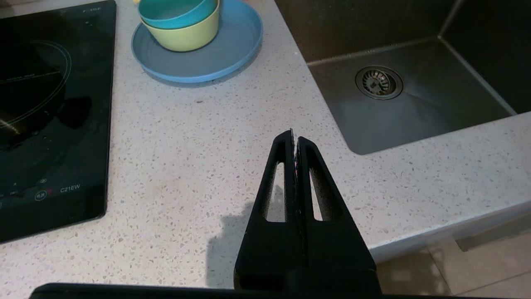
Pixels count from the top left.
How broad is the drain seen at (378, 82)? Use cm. 11.7 cm
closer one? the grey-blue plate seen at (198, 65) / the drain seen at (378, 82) The grey-blue plate
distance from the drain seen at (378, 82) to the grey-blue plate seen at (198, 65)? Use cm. 48.4 cm
